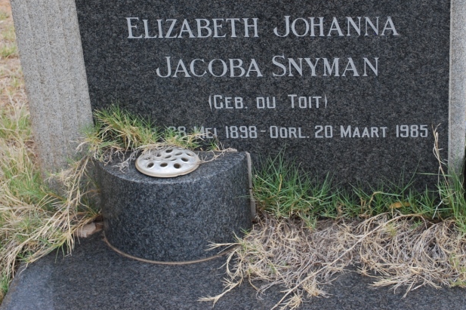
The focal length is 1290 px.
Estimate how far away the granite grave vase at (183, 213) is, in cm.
217.5
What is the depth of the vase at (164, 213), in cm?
217.5
